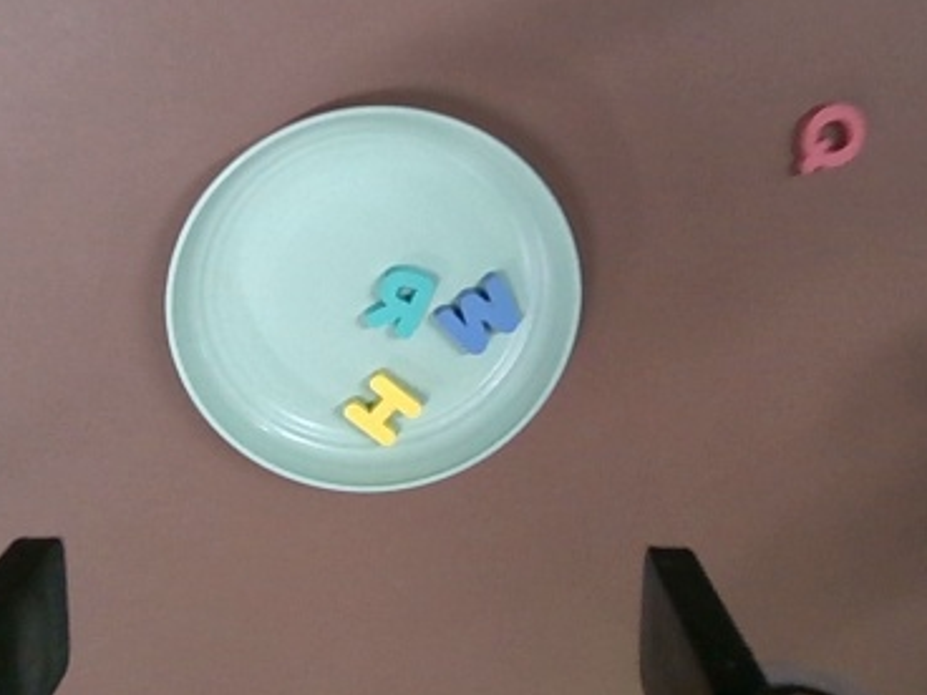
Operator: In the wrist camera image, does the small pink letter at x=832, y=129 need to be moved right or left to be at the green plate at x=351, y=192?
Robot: left
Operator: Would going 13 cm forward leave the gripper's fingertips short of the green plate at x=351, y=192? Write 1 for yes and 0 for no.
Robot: 1
